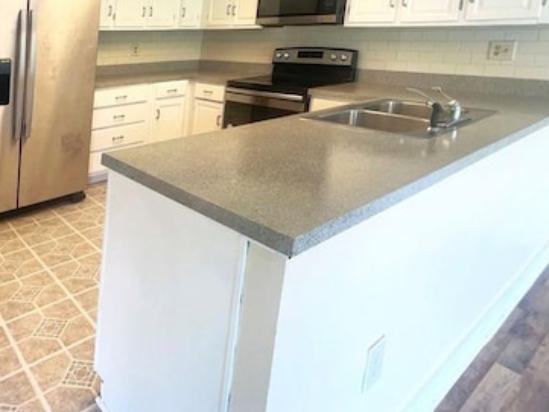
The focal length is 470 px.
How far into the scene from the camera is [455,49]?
3213 millimetres

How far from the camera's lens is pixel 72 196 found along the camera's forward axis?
3430mm

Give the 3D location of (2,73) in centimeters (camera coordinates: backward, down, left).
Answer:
(-258, -80, 167)

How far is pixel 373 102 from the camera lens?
255cm

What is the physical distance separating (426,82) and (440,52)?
0.22m

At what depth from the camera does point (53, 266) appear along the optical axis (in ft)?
8.19

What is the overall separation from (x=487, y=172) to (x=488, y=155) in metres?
0.09

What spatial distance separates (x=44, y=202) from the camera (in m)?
3.28

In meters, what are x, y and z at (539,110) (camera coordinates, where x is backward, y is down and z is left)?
(-2.54, -0.50, -1.30)

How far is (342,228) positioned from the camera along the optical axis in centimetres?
100

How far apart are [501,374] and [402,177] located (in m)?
1.26

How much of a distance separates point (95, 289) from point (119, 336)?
37.8 inches

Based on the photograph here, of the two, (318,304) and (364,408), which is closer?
(318,304)

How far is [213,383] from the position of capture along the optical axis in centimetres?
116

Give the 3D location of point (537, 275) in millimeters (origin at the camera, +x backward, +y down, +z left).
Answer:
(-2979, 363, -1441)

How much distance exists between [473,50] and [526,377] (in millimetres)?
1981

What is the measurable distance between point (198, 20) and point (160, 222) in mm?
3639

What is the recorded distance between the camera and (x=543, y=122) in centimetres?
228

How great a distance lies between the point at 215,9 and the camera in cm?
422

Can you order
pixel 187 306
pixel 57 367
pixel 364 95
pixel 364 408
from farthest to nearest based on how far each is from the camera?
pixel 364 95, pixel 57 367, pixel 364 408, pixel 187 306

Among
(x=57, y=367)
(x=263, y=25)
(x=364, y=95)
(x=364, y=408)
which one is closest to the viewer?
(x=364, y=408)

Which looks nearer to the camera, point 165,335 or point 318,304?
point 318,304

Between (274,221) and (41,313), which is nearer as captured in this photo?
(274,221)
